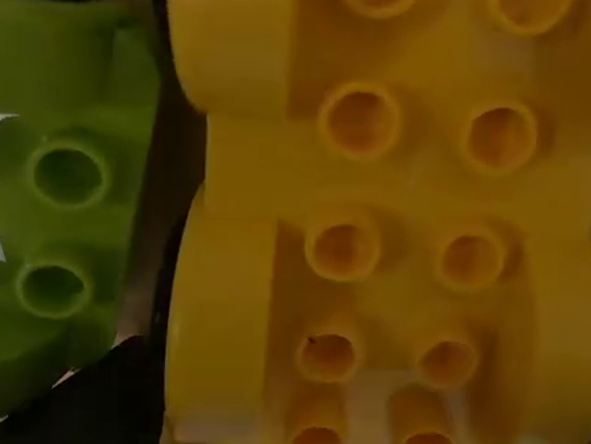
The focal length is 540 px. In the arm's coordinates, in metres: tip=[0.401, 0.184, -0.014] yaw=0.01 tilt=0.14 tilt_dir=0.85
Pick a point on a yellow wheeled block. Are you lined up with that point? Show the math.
Yellow wheeled block: pixel (407, 197)
Spot straight below the gripper: (352, 368)
Offset right in the picture ≈ 0.005 m
Offset up in the picture ≈ 0.040 m
Picture right, in the arm's axes = (cos(yaw), sin(yaw)) = (cos(0.01), sin(0.01)) = (1.000, 0.010)
Picture up, in the arm's axes = (-sin(yaw), cos(yaw)) = (-0.010, 1.000)
Move = offset right × picture right + offset up × picture up = 0.005 × (1.000, 0.010) + 0.040 × (-0.010, 1.000) = (0.005, 0.040) m
New position = tip + move = (0.401, 0.184) + (0.005, 0.040) = (0.406, 0.224) m
Length of the move = √(0.005² + 0.040²) = 0.040 m
Lined up (within 0.02 m)? 0.040 ≥ 0.02, so no
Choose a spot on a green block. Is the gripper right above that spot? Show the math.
Green block: pixel (51, 61)
Spot straight below the gripper: (352, 368)
Offset right in the picture ≈ -0.033 m
Offset up in the picture ≈ 0.057 m
Picture right, in the arm's axes = (cos(yaw), sin(yaw)) = (cos(0.01), sin(0.01)) = (1.000, 0.010)
Picture up, in the arm's axes = (-sin(yaw), cos(yaw)) = (-0.010, 1.000)
Move = offset right × picture right + offset up × picture up = -0.033 × (1.000, 0.010) + 0.057 × (-0.010, 1.000) = (-0.034, 0.057) m
New position = tip + move = (0.401, 0.184) + (-0.034, 0.057) = (0.367, 0.241) m
Length of the move = √((-0.034)² + 0.057²) = 0.066 m
Lined up (within 0.02 m)? 0.066 ≥ 0.02, so no
